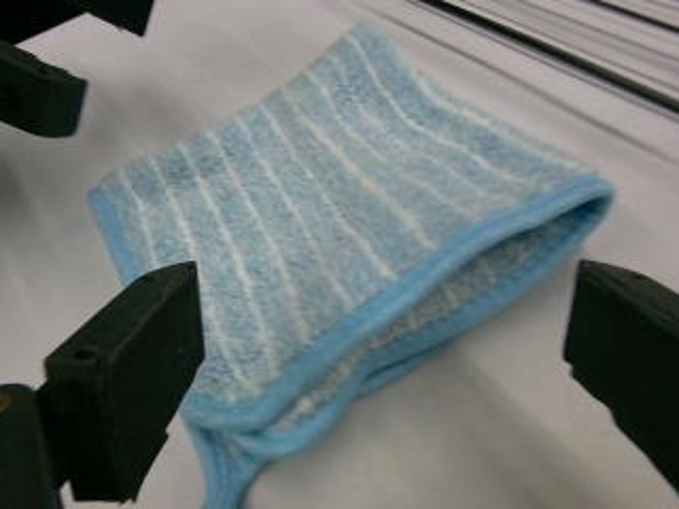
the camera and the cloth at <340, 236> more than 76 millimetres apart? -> yes
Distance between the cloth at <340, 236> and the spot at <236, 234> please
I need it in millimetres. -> 39 millimetres
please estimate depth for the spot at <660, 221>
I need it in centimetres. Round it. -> 17 centimetres
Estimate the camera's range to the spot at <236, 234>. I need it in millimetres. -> 167 millimetres
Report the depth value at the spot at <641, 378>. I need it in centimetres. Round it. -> 8 centimetres
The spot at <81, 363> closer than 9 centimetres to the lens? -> yes
